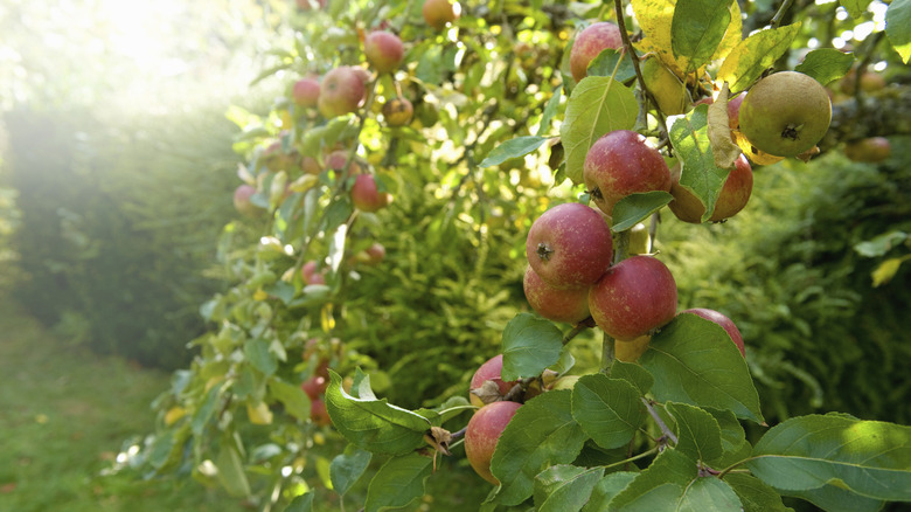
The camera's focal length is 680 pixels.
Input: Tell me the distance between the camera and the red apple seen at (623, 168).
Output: ~50.5 cm
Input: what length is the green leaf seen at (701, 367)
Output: ~9.6 cm
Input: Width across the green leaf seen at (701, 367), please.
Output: ~6.0 cm
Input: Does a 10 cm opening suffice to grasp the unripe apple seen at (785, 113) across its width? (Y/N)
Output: Y
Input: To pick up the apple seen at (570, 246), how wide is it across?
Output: ~6.7 cm
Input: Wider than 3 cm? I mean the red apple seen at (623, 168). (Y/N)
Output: Y
